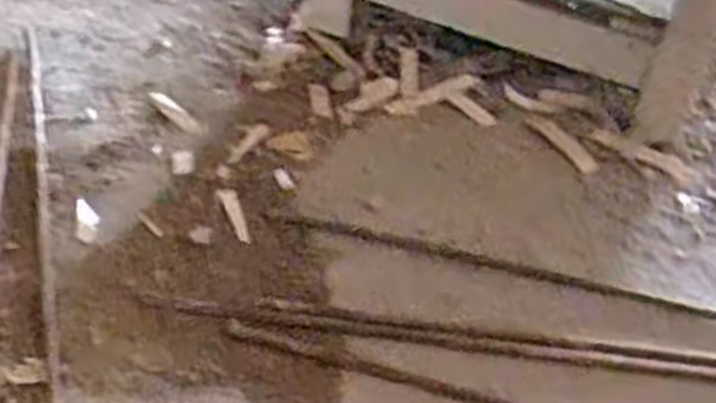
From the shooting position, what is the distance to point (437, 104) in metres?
0.981

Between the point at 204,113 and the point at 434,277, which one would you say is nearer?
the point at 434,277

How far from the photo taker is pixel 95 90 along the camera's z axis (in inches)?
37.41

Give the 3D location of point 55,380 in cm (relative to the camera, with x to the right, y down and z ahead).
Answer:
(-23.4, 13.8, 67.2)

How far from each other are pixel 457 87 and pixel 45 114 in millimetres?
454

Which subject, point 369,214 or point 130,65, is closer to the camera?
point 369,214

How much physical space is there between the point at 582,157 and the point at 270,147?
33.4 cm

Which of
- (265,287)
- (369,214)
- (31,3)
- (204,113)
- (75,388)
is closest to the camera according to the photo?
(75,388)

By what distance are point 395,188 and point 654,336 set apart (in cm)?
28.6

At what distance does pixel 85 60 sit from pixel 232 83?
173mm

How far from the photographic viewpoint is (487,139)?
0.956 meters

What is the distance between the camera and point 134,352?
70.1cm

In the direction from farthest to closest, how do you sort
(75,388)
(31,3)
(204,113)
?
(31,3) → (204,113) → (75,388)

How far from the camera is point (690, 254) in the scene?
827mm

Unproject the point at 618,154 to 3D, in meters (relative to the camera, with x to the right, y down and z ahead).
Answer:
(0.278, -0.050, 0.942)

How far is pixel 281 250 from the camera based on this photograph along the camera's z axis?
0.801 m

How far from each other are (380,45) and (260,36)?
0.148 meters

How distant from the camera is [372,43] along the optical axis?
105.5 cm

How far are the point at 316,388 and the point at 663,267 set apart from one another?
0.353 metres

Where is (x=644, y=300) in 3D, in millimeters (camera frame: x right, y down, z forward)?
(254, 88, 787)

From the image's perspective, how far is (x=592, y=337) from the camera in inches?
29.88

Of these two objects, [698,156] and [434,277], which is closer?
[434,277]

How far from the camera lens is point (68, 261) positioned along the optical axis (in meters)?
0.762
